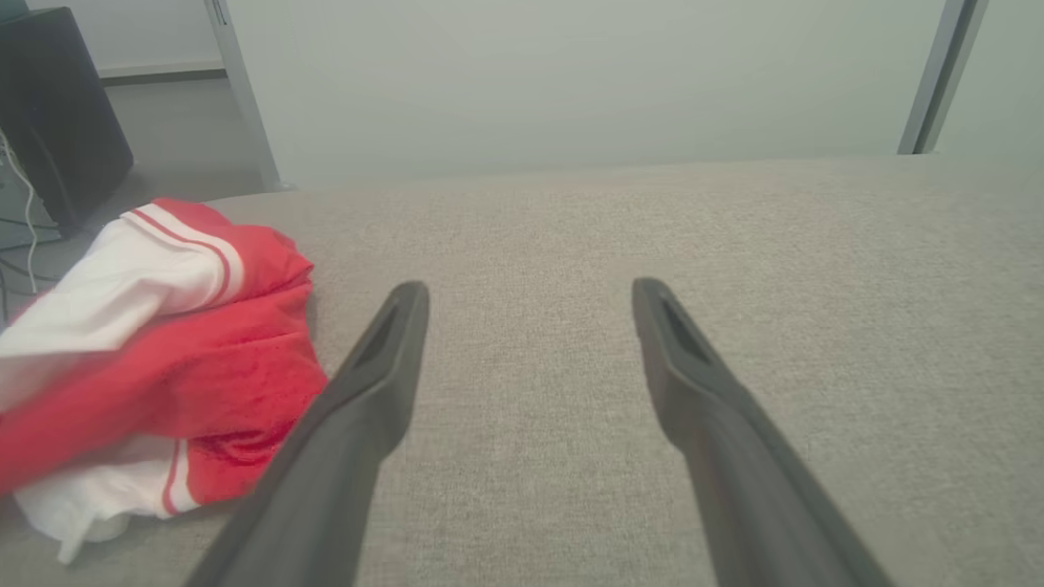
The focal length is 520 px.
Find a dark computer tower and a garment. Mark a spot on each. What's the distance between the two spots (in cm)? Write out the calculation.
Dark computer tower: at (20, 58), depth: about 89.2 cm
Garment: at (142, 390), depth: about 17.5 cm
Difference in the image plane: about 92.4 cm
Depth difference = 89.2 - 17.5 = 71.7 cm
Straight-line distance = sqrt(difference in the image plane^2 + depth difference^2) = sqrt(92.4^2 + 71.7^2) = 117.0 cm
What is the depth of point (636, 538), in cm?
18.1
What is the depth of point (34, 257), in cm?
106.5
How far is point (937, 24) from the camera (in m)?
0.654
